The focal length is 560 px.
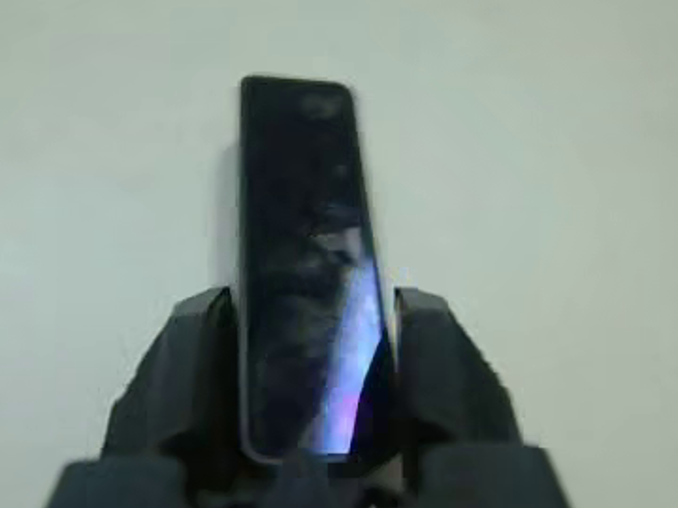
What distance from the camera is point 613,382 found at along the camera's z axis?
14.3cm

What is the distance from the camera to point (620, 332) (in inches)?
5.94

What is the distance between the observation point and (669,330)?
0.154 metres

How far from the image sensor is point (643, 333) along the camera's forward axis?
5.99 inches
